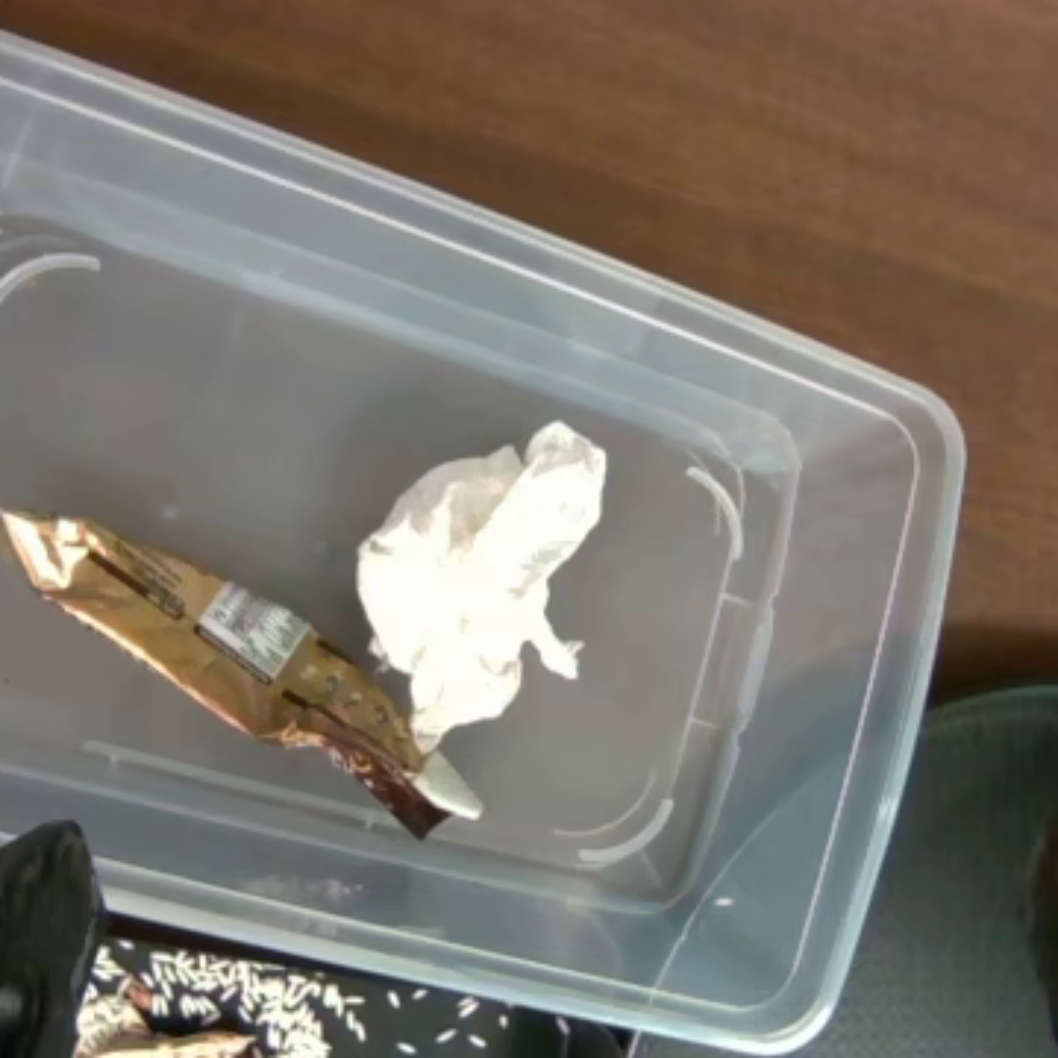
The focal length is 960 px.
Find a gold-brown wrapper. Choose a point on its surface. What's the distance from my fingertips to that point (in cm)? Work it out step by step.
Where the fingertips would meet: at (559, 869), depth ≈ 9.5 cm
Gold-brown wrapper: at (224, 642), depth ≈ 29.7 cm
Ahead = object depth - fingertip depth = 29.7 - 9.5 = 20.2 cm
Right of the fingertips ≈ -10.6 cm
Down from the fingertips ≈ 0.1 cm
Distance = √(ahead² + right² + down²) = √(20.2² + (-10.6)² + 0.1²) = 22.8 cm
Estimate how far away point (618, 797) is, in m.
0.347
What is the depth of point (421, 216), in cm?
25.7
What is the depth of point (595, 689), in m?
0.349
